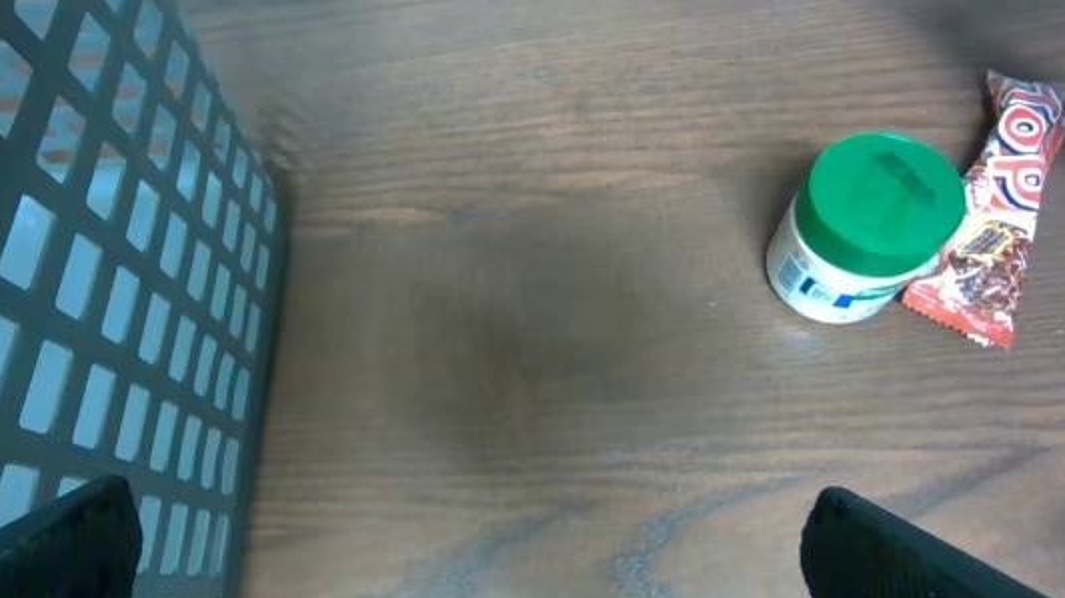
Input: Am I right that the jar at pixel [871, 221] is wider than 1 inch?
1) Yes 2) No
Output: 1) Yes
